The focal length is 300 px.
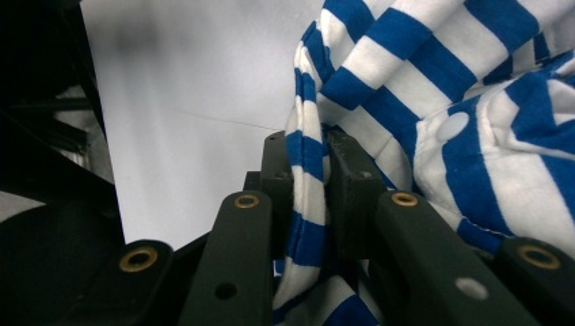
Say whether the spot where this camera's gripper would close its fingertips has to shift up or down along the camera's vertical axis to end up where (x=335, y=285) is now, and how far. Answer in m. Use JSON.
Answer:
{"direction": "down", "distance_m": 0.028}

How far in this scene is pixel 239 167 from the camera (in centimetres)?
14.3

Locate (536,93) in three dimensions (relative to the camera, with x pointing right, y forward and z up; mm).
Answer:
(70, 82, 19)

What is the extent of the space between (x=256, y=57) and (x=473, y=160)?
11.7cm

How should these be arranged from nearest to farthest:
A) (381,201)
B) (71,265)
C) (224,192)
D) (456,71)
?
(381,201) → (456,71) → (224,192) → (71,265)

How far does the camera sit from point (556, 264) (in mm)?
56

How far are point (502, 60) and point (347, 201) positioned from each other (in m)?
0.07

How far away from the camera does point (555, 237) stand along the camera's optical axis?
0.224ft

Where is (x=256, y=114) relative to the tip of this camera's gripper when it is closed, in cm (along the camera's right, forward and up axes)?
(-2.4, 3.6, 3.1)

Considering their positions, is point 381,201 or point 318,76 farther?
point 318,76

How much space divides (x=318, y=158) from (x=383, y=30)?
0.04m

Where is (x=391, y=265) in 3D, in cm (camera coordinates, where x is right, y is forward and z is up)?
(2.4, 6.7, -2.4)

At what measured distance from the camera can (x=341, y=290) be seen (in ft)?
0.26

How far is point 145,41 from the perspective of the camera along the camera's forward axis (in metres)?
0.20

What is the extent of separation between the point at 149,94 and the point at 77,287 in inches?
4.83

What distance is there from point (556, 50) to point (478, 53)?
23 millimetres

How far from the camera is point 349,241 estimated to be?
0.261 feet

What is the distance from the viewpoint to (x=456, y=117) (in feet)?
0.30

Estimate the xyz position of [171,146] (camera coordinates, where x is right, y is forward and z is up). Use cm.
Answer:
(-6.5, 16.5, 0.9)

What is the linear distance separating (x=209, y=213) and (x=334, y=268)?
0.08m

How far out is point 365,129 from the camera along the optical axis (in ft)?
0.34

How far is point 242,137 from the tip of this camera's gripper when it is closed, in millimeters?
51

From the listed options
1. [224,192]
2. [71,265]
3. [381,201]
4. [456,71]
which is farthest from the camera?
[71,265]

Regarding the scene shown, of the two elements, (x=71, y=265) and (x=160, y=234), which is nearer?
(x=160, y=234)

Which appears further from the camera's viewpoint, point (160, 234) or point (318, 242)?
point (160, 234)

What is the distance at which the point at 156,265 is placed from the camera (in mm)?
58

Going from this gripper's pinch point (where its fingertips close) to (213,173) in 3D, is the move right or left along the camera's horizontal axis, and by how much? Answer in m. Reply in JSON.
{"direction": "left", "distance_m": 0.046}
